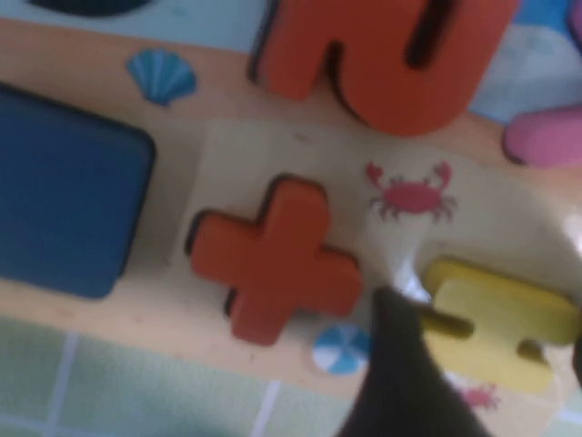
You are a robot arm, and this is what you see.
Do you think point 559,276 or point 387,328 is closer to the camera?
point 387,328
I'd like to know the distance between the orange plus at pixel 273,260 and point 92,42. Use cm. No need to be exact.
5
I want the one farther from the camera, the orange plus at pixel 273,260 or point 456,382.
point 456,382
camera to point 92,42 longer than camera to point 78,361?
Nope
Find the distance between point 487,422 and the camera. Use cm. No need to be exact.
14
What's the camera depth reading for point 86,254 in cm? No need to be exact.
11
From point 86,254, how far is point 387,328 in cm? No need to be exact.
6
